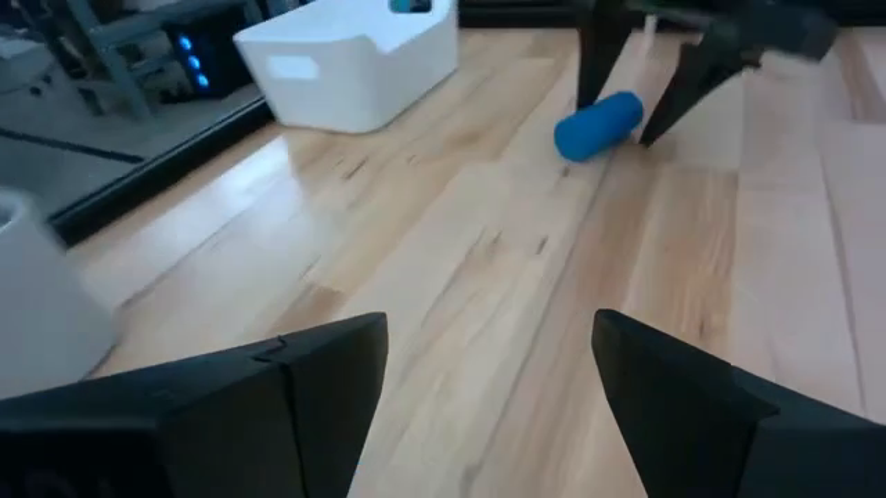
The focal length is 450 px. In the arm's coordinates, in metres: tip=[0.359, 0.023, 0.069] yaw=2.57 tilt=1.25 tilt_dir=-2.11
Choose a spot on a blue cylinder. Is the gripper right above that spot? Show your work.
Blue cylinder: at (597, 125)
Where the gripper would land: (499, 482)
Gap right in the image ~ 0.087 m
Gap up in the image ~ 0.218 m
Image right, in the arm's axes = (cos(yaw), sin(yaw)) = (cos(2.57), sin(2.57)) = (-0.841, 0.541)
Image up, in the arm's axes = (-sin(yaw), cos(yaw)) = (-0.541, -0.841)
Move = gap right * image right + gap up * image up = 0.087 * (-0.841, 0.541) + 0.218 * (-0.541, -0.841) = (-0.191, -0.136) m
New position = tip + move = (0.359, 0.023) + (-0.191, -0.136) = (0.168, -0.113) m
Length of the move = sqrt((-0.191)**2 + (-0.136)**2) = 0.234 m
Lined up (within 0.02 m)? 0.234 >= 0.02, so no
